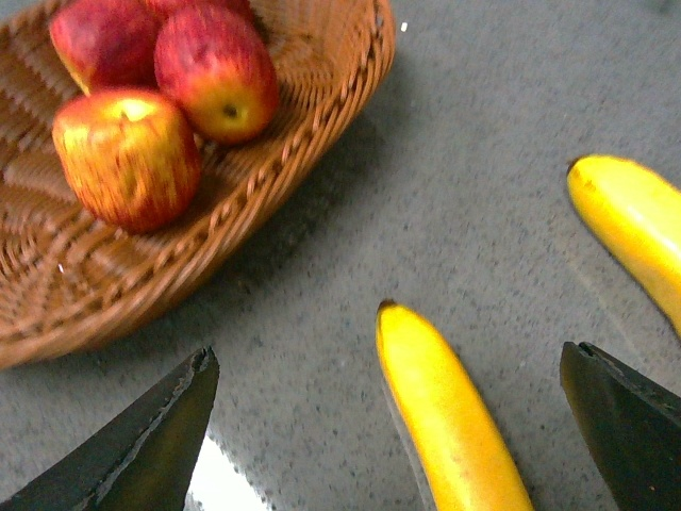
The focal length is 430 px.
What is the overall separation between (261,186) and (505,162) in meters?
0.160

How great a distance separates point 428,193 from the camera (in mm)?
258

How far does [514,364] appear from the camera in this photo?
20.1 cm

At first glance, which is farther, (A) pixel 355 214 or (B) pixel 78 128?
(A) pixel 355 214

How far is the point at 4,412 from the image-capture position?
21.6 centimetres

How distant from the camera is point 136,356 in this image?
0.735 feet

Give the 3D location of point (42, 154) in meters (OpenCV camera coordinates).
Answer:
(-0.197, -0.070, 0.276)

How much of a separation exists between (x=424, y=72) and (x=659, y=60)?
0.531 ft

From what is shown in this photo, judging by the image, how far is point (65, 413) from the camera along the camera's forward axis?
213 mm

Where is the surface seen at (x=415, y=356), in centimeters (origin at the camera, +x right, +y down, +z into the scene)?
(3.1, 4.0, 17.7)

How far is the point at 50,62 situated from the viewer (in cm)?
28.4

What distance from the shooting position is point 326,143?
202mm

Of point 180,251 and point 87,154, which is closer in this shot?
point 180,251

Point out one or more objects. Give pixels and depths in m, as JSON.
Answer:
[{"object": "apples", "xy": [127, 155], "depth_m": 0.197}]

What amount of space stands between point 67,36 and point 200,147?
91 millimetres

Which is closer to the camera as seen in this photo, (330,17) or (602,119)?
(602,119)

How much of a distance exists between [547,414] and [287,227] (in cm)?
16.7

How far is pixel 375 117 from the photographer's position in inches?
11.68
